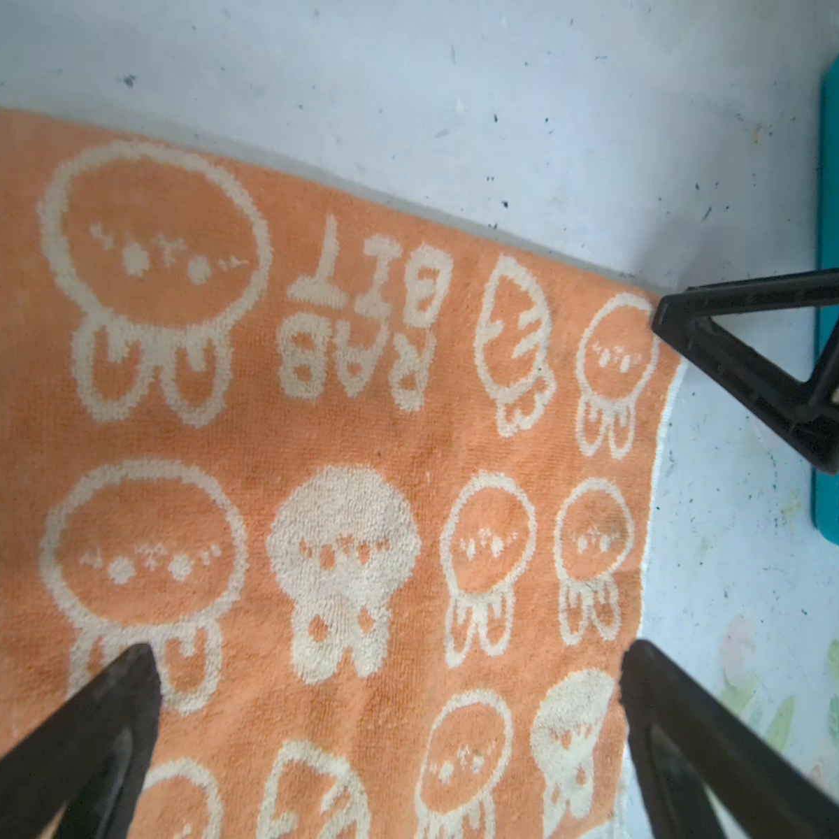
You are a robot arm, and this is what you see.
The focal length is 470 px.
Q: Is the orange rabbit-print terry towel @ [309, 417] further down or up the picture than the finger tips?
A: The orange rabbit-print terry towel @ [309, 417] is further up in the picture.
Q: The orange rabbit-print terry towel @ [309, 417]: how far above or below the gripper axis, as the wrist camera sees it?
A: Seen from the wrist camera, the orange rabbit-print terry towel @ [309, 417] sits off the gripper axis vertically, at 1.7 centimetres up.
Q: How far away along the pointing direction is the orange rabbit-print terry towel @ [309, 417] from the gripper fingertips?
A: Along where the gripper points, the separation between its tips and the orange rabbit-print terry towel @ [309, 417] is 7.1 centimetres.
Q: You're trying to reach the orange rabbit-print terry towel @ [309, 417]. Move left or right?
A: From the hand's current position, the orange rabbit-print terry towel @ [309, 417] is to the left.
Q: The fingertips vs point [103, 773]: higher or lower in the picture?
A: In the picture, the fingertips appear higher than point [103, 773].
